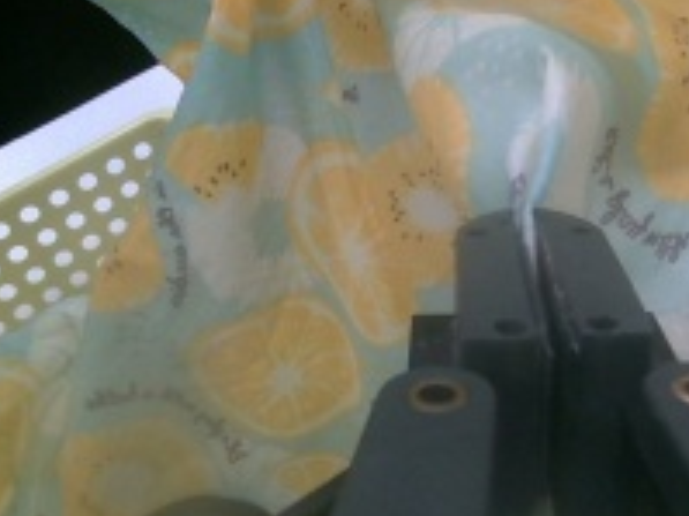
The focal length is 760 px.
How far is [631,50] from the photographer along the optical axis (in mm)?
118

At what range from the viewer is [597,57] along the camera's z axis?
4.87 inches

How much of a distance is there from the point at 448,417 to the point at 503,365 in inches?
0.56

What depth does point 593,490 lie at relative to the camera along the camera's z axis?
3.09 inches

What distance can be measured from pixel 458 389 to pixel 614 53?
0.255 feet

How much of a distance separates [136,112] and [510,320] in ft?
1.59

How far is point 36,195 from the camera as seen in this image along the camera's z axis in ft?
1.27

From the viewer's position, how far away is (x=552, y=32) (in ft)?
0.42

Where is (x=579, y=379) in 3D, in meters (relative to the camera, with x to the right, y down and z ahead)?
(0.025, 0.013, 0.078)

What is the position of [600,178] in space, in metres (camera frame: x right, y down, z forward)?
(0.045, -0.014, 0.128)

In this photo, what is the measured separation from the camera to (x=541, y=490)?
81mm

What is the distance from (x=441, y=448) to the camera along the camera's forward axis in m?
0.06

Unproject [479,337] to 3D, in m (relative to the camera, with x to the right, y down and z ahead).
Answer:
(0.014, 0.008, 0.078)

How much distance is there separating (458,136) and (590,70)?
0.086ft

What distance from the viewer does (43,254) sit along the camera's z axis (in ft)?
1.32

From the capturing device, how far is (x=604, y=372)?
77mm

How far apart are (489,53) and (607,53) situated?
0.074 ft

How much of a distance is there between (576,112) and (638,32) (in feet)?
0.05
